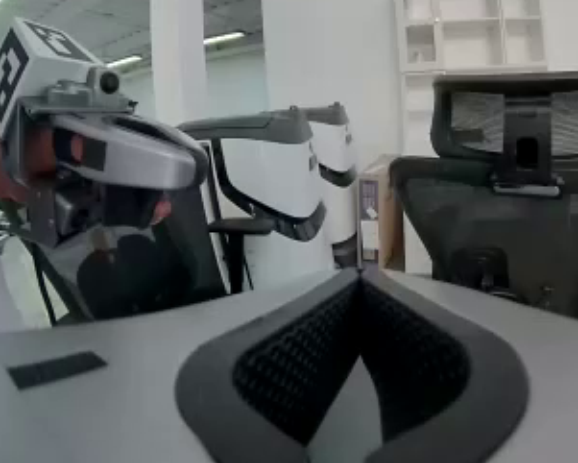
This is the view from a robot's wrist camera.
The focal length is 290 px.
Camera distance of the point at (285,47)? approx. 78.7 inches
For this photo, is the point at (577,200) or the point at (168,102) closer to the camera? the point at (577,200)
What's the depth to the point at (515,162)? approx. 11.2 inches
